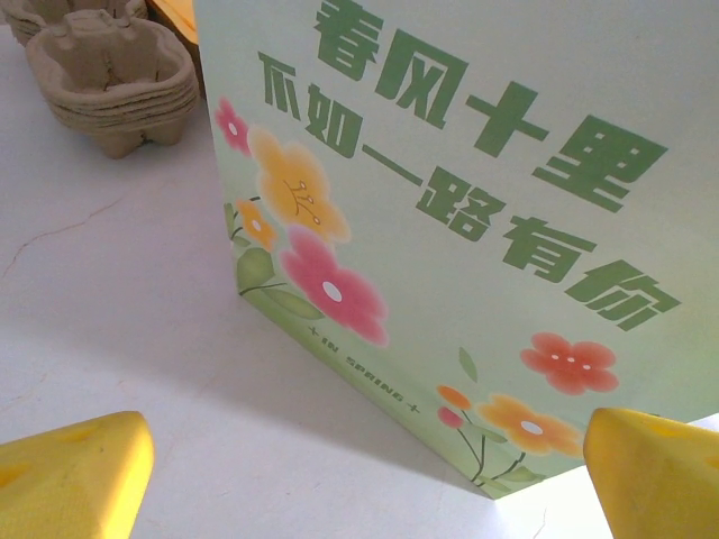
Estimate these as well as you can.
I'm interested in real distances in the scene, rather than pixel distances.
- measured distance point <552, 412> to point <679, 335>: 7 centimetres
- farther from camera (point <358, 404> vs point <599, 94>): point <358, 404>
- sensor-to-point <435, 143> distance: 11 centimetres
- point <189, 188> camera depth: 35 centimetres
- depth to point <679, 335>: 11 centimetres
